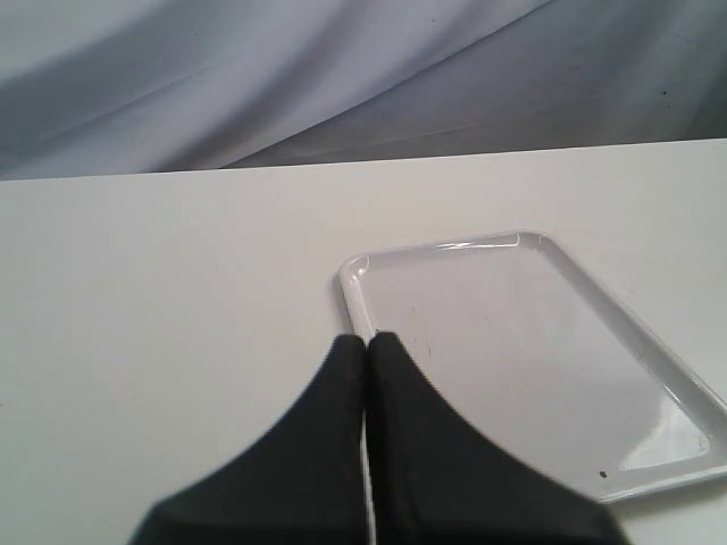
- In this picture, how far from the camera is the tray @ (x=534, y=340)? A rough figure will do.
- Close to 39 cm.
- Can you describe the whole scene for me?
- A shallow, pale tray with a raised rim and rounded corners sits toward the right of a plain white surface, and nothing seems to be in it apart from a small dark speck. A greyish draped backdrop hangs behind the surface. The dark, pointed fingers of a gripper reach in from the bottom of the view.
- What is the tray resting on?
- The tray is resting on a plain white tabletop.
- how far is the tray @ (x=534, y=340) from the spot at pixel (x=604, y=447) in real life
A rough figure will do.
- roughly 9 cm
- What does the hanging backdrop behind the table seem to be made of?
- It seems to be made of fabric, with soft folds running across it.
